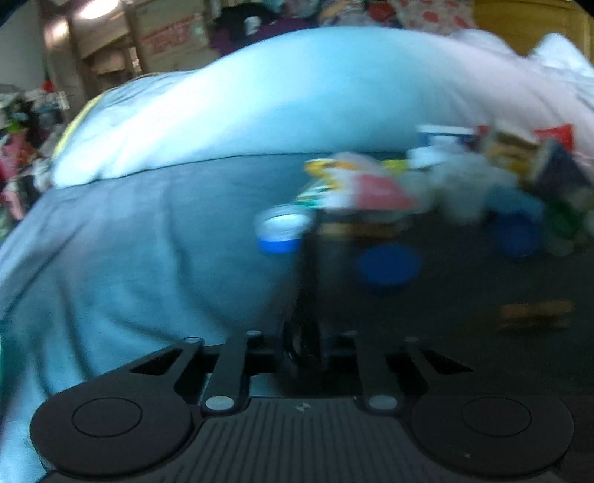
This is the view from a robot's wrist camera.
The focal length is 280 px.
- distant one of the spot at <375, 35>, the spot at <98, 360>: The spot at <375, 35>
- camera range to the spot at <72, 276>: 9.6 in
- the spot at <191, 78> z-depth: 15.0 in
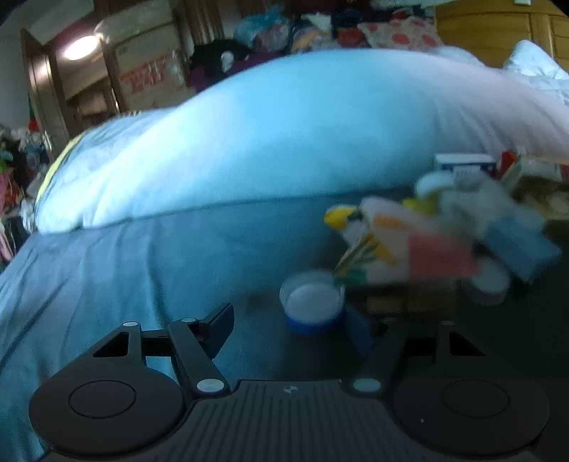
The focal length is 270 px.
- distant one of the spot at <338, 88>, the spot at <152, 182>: The spot at <152, 182>
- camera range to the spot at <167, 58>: 46.4 in
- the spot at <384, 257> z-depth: 5.4 in
